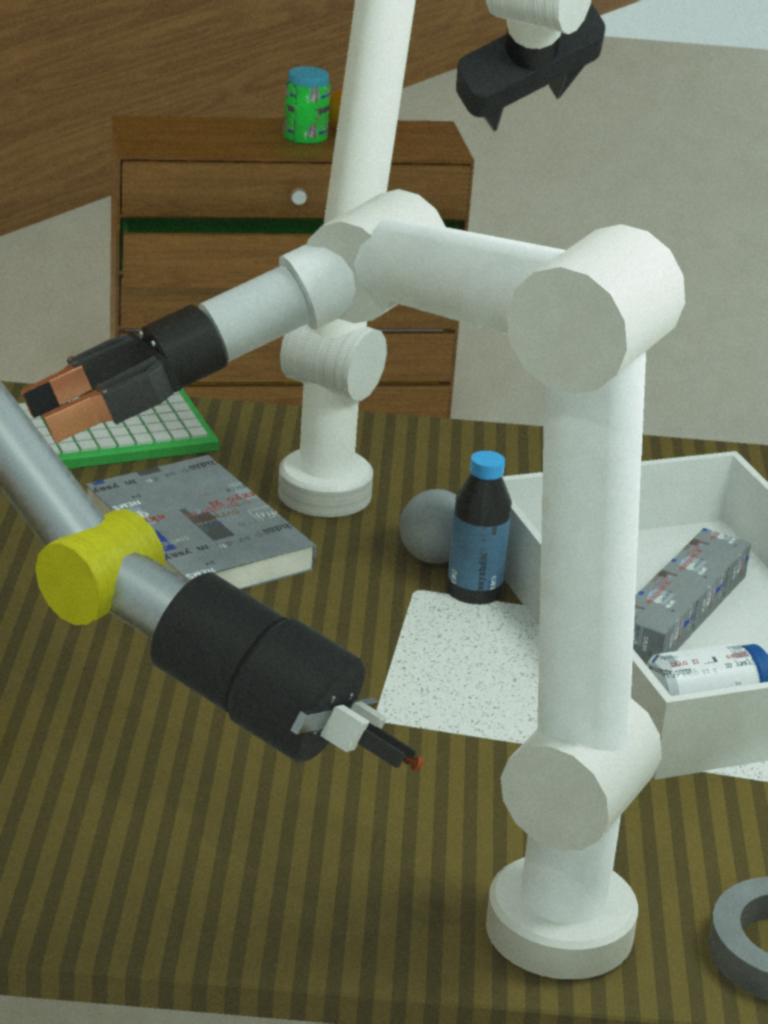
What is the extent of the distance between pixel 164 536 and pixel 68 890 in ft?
1.569

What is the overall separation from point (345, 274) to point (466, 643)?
1.314 feet

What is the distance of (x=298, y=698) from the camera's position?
141.0 centimetres

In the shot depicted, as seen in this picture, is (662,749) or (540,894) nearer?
(540,894)

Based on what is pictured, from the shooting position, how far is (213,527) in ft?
6.623

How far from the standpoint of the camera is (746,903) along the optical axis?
5.237 feet

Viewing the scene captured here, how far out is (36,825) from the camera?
1.657 metres

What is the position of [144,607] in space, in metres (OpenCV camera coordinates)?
(-0.160, 0.064, 1.466)

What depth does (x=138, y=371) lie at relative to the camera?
5.339ft

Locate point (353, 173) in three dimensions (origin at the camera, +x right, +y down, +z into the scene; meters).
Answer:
(-0.027, -0.305, 1.974)

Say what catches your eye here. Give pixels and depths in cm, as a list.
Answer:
- bottle [480, 532]: 194.4 cm
- ball [429, 525]: 199.9 cm

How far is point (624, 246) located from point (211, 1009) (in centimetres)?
60.4

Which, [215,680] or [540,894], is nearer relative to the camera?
[215,680]

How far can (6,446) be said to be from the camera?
150.5 cm

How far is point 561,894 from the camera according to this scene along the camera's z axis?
5.030ft

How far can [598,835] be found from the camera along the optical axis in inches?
58.12

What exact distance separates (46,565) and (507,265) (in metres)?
0.371

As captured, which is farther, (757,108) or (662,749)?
(757,108)
